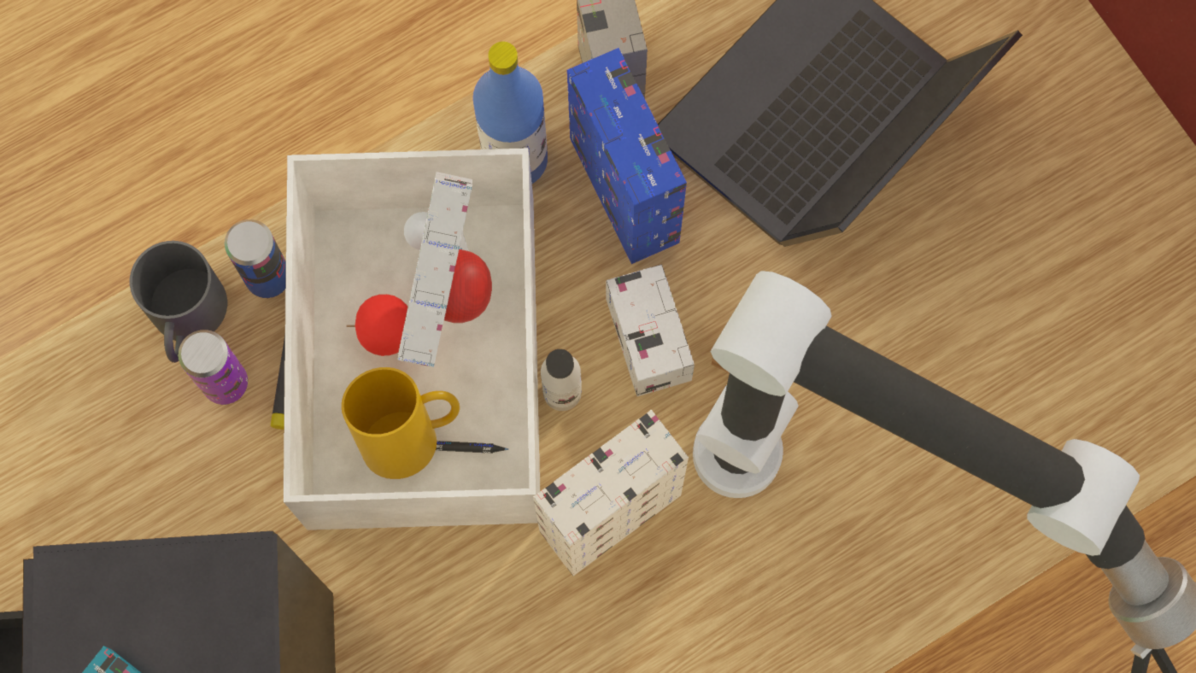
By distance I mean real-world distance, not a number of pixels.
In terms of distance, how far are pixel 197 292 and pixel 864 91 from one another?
0.81 metres

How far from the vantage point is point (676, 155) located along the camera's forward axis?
2.31 m

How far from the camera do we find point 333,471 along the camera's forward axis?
2221 millimetres

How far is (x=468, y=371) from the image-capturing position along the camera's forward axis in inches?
88.63

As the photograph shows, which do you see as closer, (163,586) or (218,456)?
(163,586)

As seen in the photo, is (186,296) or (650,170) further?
(186,296)

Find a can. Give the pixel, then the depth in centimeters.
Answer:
(213, 366), 211.8 centimeters

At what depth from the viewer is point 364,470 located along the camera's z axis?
2221 millimetres

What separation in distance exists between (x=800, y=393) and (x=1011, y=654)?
73.9 centimetres

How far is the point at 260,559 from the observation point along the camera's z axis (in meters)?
1.80

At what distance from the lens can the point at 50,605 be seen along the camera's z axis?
179.5cm

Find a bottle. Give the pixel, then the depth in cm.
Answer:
(511, 108), 210.8 cm

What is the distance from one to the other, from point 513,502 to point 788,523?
0.33m

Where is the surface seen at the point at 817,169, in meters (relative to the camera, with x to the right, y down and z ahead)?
(0.255, -0.194, 2.304)

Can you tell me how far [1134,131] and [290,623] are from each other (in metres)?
1.15

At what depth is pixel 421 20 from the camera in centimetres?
303.2

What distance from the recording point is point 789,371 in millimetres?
1707

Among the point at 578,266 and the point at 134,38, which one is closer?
the point at 578,266

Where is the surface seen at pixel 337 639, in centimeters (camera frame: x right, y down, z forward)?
(-28.5, 33.2, 217.5)
